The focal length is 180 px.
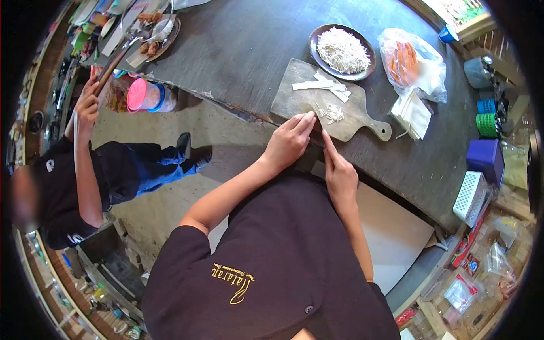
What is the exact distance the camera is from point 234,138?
4.666 ft

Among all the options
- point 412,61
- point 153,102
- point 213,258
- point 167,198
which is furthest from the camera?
point 167,198

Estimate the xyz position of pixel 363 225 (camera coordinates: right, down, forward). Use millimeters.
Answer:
(360, 206, 622)

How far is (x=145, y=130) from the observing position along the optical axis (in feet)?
4.876

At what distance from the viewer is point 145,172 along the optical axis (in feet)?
2.491

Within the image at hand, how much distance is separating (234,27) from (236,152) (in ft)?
3.662

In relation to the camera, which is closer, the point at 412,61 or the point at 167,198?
the point at 412,61

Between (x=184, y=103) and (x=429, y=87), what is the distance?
171.5cm

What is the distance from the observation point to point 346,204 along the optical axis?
35.2 centimetres

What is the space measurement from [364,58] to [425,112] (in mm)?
238

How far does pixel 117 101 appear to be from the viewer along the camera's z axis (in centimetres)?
104.4

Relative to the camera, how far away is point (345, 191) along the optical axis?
1.146 ft

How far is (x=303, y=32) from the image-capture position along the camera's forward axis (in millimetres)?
369

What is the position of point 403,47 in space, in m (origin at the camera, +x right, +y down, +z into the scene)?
(0.360, -0.355, 0.284)

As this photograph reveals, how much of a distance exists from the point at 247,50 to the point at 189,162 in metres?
1.171

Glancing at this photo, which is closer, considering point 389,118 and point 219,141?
point 389,118

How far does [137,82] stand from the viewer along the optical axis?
91.1 cm

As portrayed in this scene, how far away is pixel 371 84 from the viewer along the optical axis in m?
0.380

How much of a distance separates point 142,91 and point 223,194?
1258mm

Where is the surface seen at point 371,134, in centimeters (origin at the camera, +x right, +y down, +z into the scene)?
(25.7, -10.7, 40.5)

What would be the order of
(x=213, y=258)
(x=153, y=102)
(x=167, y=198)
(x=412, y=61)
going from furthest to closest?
(x=167, y=198) → (x=153, y=102) → (x=412, y=61) → (x=213, y=258)

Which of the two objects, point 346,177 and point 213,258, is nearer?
point 213,258

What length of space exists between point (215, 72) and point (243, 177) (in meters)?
0.302
